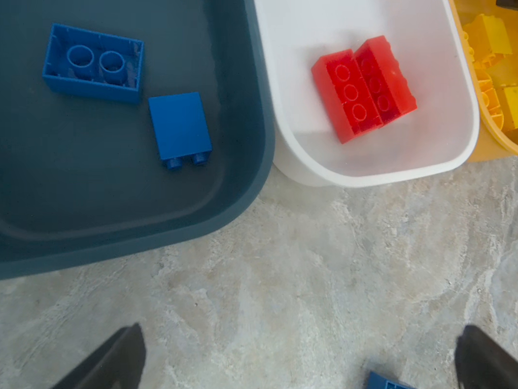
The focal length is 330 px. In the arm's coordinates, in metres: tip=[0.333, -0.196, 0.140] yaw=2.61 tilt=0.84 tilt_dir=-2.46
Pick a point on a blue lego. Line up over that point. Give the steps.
Blue lego: pixel (91, 62)
Spot straight below the gripper: (223, 304)
Error right in the image ≈ -0.088 m
Error up in the image ≈ 0.127 m
Image right, in the arm's axes = (cos(yaw), sin(yaw)) = (cos(2.61), sin(2.61)) = (-0.862, 0.507)
Image up, in the arm's axes = (-sin(yaw), cos(yaw)) = (-0.507, -0.862)
Move = error right * image right + error up * image up = -0.088 * (-0.862, 0.507) + 0.127 * (-0.507, -0.862) = (0.011, -0.154) m
Goal = tip + move = (0.333, -0.196) + (0.011, -0.154) = (0.344, -0.350) m
Length of the move = sqrt(0.011^2 + (-0.154)^2) = 0.154 m
Lined up already (within 0.02 m)? 0.154 >= 0.02, so no
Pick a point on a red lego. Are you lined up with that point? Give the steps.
Red lego: pixel (350, 109)
Spot straight below the gripper: (223, 304)
Error right in the image ≈ 0.084 m
Error up in the image ≈ 0.129 m
Image right, in the arm's axes = (cos(yaw), sin(yaw)) = (cos(2.61), sin(2.61)) = (-0.862, 0.507)
Image up, in the arm's axes = (-sin(yaw), cos(yaw)) = (-0.507, -0.862)
Move = error right * image right + error up * image up = 0.084 * (-0.862, 0.507) + 0.129 * (-0.507, -0.862) = (-0.138, -0.069) m
Goal = tip + move = (0.333, -0.196) + (-0.138, -0.069) = (0.195, -0.265) m
Length of the move = sqrt((-0.138)^2 + (-0.069)^2) = 0.154 m
Lined up (within 0.02 m)? 0.154 >= 0.02, so no
